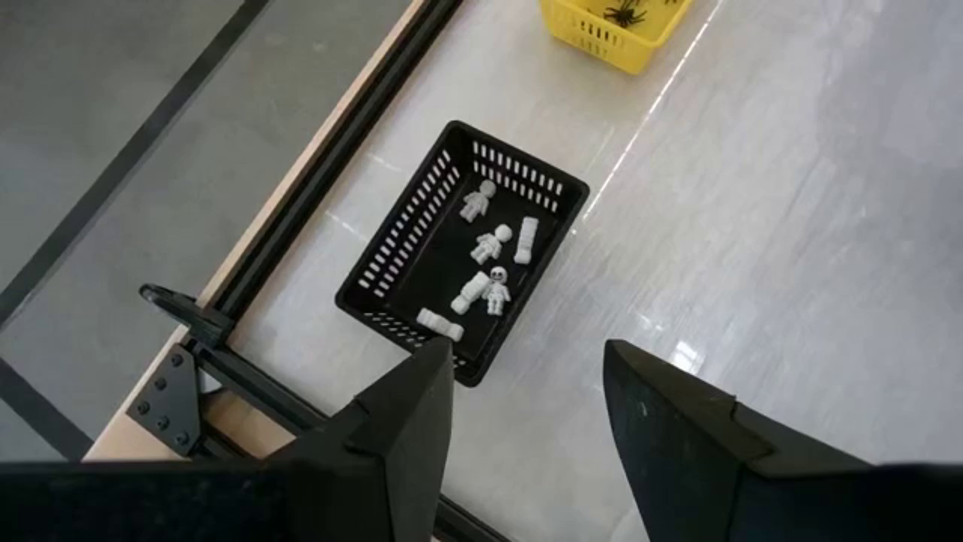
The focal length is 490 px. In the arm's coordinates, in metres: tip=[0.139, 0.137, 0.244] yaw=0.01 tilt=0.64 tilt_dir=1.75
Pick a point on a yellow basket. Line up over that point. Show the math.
Yellow basket: pixel (623, 45)
Spot straight below the gripper: (546, 398)
Offset right in the picture ≈ 0.070 m
Offset up in the picture ≈ 0.256 m
Picture right, in the arm's axes = (cos(yaw), sin(yaw)) = (cos(0.01), sin(0.01)) = (1.000, 0.010)
Picture up, in the arm's axes = (-sin(yaw), cos(yaw)) = (-0.010, 1.000)
Move = offset right · picture right + offset up · picture up = 0.070 · (1.000, 0.010) + 0.256 · (-0.010, 1.000) = (0.067, 0.257) m
Target = tip + move = (0.139, 0.137) + (0.067, 0.257) = (0.206, 0.394) m
Distance to move = √(0.067² + 0.257²) = 0.266 m
Lined up to begin with (within 0.02 m)? 0.266 ≥ 0.02, so no
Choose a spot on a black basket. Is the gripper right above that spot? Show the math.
Black basket: pixel (416, 265)
Spot straight below the gripper: (546, 398)
Offset right in the picture ≈ -0.096 m
Offset up in the picture ≈ 0.099 m
Picture right, in the arm's axes = (cos(yaw), sin(yaw)) = (cos(0.01), sin(0.01)) = (1.000, 0.010)
Picture up, in the arm's axes = (-sin(yaw), cos(yaw)) = (-0.010, 1.000)
Move = offset right · picture right + offset up · picture up = -0.096 · (1.000, 0.010) + 0.099 · (-0.010, 1.000) = (-0.097, 0.098) m
Target = tip + move = (0.139, 0.137) + (-0.097, 0.098) = (0.042, 0.235) m
Distance to move = √((-0.097)² + 0.098²) = 0.138 m
Lined up (within 0.02 m)? 0.138 ≥ 0.02, so no
